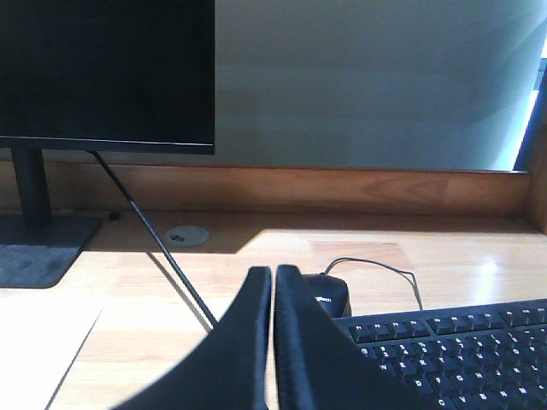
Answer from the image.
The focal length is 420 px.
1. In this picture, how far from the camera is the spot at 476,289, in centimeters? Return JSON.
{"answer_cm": 53.7}
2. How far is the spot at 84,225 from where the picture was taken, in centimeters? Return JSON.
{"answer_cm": 62.6}
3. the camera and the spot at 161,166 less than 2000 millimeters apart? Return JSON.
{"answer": true}
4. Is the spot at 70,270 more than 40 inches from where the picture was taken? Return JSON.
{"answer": false}
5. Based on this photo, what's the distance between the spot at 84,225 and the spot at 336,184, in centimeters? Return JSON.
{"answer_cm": 39.7}
